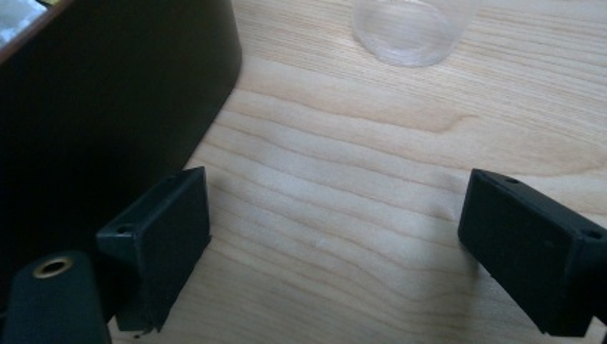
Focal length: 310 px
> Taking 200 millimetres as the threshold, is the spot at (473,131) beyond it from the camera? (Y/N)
N
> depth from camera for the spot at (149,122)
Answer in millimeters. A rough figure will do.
86
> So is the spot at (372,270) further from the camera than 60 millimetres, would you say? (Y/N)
Y
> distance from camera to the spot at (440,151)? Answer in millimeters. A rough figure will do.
115
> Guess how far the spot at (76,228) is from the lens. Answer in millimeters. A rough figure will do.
73
